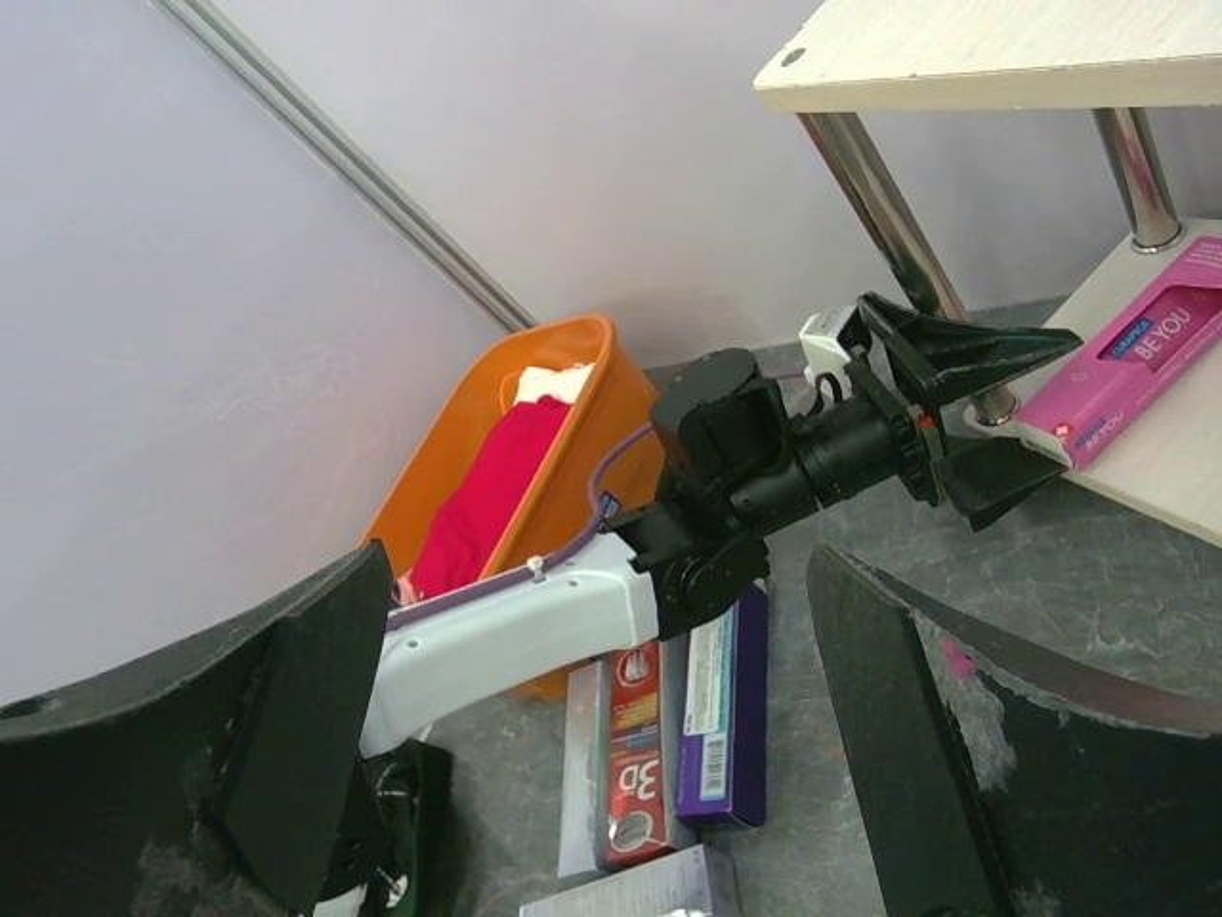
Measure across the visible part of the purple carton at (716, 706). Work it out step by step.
True size ≈ 6.0 cm
Opposite edges: (686, 706), (766, 707)
Size in pixels = √((766 - 686)² + (707 - 706)²) = 80 px
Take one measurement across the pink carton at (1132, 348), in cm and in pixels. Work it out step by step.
True size ≈ 4.8 cm
Opposite edges: (1108, 324), (1167, 385)
Size in pixels = √((1167 - 1108)² + (385 - 324)²) = 85 px
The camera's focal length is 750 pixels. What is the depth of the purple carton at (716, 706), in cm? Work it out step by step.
Distance from the camera = focal length × true size / size in pixels = 750 × 6.0 / 80 = 56.2 cm
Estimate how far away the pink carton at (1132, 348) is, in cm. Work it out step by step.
Distance from the camera = focal length × true size / size in pixels = 750 × 4.8 / 85 = 42.4 cm
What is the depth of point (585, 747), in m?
0.60
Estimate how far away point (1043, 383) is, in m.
0.48
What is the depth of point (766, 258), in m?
0.73
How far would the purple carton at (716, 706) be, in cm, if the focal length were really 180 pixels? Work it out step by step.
Distance from the camera = focal length × true size / size in pixels = 180 × 6.0 / 80 = 13.5 cm
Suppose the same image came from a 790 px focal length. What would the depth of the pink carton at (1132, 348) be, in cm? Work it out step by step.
Distance from the camera = focal length × true size / size in pixels = 790 × 4.8 / 85 = 44.6 cm
